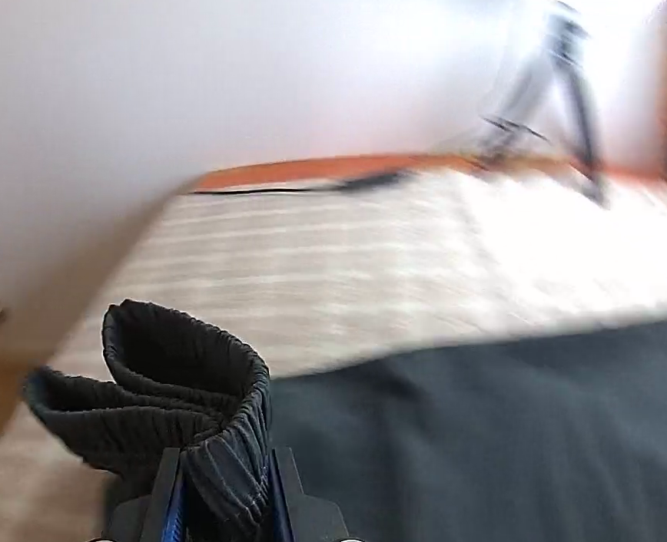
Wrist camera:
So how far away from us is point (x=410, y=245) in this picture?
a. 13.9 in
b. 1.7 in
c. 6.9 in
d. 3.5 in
a. 13.9 in

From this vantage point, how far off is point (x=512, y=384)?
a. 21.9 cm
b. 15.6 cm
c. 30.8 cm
a. 21.9 cm

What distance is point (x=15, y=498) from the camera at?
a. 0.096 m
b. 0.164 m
b. 0.164 m

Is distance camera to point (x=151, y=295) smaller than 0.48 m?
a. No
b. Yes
b. Yes

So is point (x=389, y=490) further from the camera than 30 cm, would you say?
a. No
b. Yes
a. No

